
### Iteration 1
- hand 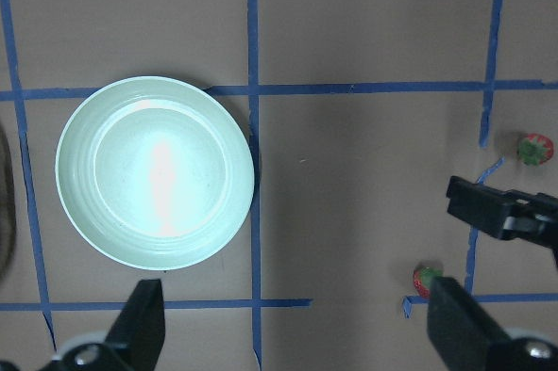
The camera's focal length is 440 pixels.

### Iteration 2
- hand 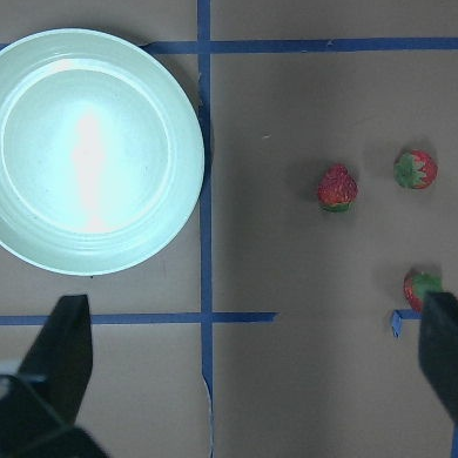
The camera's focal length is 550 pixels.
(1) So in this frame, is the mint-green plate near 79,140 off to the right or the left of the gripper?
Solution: Left.
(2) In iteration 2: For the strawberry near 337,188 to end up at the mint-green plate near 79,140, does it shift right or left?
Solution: Left.
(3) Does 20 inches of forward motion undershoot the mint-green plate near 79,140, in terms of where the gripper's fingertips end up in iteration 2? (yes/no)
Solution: No.
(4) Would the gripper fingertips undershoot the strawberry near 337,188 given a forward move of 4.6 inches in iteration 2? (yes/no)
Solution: Yes.
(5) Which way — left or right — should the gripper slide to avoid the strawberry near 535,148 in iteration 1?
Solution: Left.
